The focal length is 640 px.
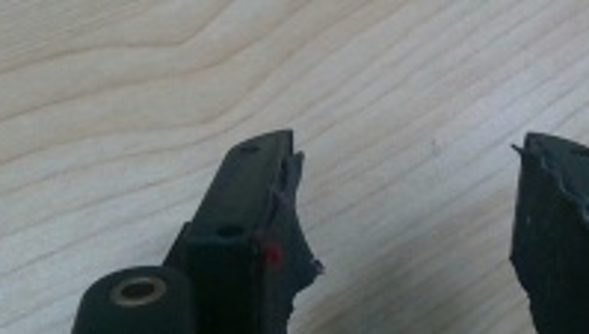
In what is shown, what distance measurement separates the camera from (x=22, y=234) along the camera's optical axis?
0.454 ft

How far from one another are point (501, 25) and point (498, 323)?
7.8 cm

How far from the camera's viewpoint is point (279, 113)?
0.150 m

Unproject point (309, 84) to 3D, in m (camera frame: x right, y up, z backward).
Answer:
(0.004, 0.020, -0.154)

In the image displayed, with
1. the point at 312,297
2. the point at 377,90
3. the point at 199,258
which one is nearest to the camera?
the point at 199,258

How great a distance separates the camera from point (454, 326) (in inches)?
4.82

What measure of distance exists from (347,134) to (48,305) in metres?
0.071

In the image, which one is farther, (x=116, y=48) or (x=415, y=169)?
(x=116, y=48)

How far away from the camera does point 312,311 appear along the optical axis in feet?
0.414

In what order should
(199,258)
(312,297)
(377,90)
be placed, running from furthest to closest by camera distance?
(377,90), (312,297), (199,258)

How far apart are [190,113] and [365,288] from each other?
5.8 centimetres

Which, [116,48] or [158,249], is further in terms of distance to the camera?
[116,48]

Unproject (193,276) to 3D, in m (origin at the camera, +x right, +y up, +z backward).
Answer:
(-0.011, -0.013, -0.076)

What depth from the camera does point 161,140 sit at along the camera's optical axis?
148 millimetres

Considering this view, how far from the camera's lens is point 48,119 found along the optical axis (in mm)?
153

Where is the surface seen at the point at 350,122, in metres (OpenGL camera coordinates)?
(0.013, 0.010, -0.148)

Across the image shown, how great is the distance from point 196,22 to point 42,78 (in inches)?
1.54

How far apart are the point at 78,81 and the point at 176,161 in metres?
0.034

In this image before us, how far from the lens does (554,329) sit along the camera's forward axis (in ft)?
0.278

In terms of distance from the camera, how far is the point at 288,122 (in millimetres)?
149

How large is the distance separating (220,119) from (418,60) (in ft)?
0.163

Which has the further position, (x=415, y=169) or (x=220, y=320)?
(x=415, y=169)

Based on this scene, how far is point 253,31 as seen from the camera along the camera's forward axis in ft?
0.536
